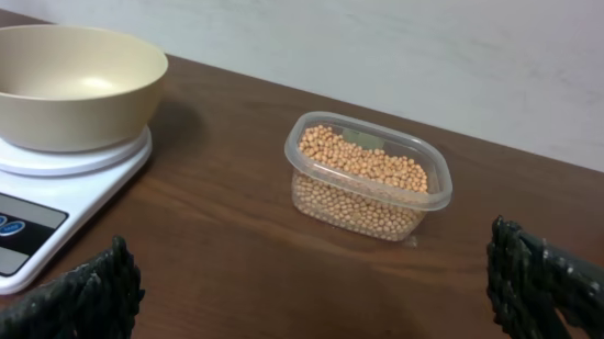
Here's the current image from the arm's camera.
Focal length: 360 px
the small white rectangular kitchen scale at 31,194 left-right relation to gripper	Left
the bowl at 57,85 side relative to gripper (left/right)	Left
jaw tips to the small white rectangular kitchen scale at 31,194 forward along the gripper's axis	0.161 m
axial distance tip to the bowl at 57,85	0.287 m
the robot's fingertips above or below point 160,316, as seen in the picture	Above
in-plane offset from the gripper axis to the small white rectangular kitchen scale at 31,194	Left: 0.214 m / down: 0.083 m
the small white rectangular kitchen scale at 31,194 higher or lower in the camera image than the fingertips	Higher
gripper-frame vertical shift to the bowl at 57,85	Down: 0.030 m
